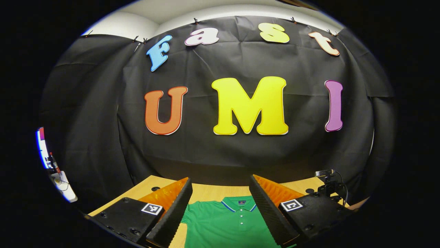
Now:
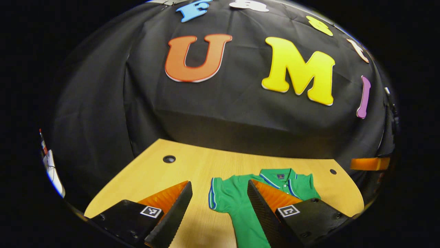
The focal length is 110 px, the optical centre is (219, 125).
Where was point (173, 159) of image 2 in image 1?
[159, 190]
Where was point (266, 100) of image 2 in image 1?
[219, 144]
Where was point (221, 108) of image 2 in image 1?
[187, 153]
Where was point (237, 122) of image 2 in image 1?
[201, 163]
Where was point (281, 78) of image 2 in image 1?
[229, 122]
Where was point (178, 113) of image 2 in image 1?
[160, 158]
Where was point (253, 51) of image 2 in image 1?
[204, 99]
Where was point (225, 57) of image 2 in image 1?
[184, 110]
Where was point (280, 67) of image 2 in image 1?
[226, 111]
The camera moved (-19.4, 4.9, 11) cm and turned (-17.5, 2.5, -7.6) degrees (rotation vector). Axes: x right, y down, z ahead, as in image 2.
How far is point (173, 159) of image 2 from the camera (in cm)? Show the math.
Match in image 1: (159, 190)
Lens distortion: too large to triangulate
Estimated depth ≈ 38.0 cm
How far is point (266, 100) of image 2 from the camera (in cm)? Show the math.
Match in image 1: (219, 144)
Lens distortion: too large to triangulate
Estimated depth ≈ 36.6 cm
